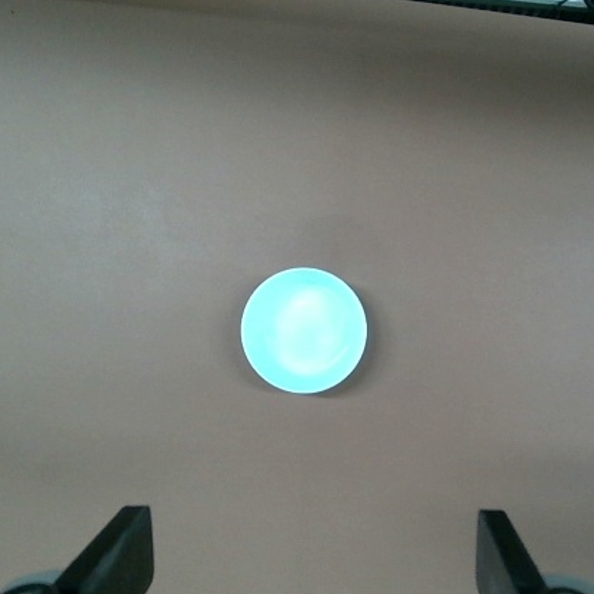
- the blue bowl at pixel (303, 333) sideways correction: Left by 1.5 in
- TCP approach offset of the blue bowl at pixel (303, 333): 15.9 in
